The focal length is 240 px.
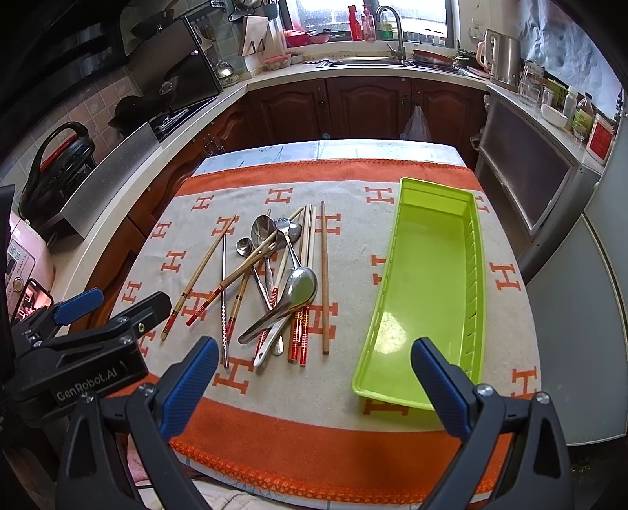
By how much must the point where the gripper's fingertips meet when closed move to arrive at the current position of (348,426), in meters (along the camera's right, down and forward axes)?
(0.032, 0.118, 0.072)

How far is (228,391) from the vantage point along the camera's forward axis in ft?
0.778

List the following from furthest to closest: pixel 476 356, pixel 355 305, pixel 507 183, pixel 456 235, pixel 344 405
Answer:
pixel 507 183 → pixel 456 235 → pixel 355 305 → pixel 344 405 → pixel 476 356

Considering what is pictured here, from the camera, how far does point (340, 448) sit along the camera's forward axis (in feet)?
0.618

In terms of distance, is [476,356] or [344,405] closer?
[476,356]

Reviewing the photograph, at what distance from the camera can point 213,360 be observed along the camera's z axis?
10.5 centimetres

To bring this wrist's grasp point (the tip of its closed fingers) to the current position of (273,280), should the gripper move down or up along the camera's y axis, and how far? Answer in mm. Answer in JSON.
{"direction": "up", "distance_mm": 24}

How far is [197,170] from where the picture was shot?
55.7 centimetres

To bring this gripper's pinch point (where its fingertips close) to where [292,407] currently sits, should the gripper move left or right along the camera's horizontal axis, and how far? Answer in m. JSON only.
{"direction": "left", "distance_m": 0.024}

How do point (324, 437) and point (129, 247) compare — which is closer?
point (324, 437)

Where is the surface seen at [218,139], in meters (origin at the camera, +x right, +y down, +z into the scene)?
(-0.347, -0.471, 0.722)

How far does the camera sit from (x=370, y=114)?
2.893 ft

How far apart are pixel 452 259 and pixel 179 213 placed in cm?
51.1

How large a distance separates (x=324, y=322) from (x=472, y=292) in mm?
178

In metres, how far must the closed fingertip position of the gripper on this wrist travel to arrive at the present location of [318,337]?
0.138

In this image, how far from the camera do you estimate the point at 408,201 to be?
1.134ft

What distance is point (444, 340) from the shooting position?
9.08 inches

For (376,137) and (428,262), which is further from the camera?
(376,137)

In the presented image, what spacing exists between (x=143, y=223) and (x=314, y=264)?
456 millimetres

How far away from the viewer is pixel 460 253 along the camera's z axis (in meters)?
0.288

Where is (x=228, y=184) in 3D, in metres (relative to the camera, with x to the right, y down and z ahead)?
(-0.184, -0.183, 0.467)

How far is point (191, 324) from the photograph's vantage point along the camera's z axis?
294mm

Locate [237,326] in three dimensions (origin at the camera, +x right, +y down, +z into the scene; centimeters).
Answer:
(-9.6, 7.0, 28.3)

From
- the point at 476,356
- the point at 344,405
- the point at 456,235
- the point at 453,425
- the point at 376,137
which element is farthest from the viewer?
the point at 376,137

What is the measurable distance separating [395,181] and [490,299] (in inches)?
10.09

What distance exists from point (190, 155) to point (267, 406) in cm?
69.8

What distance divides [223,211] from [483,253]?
1.382 feet
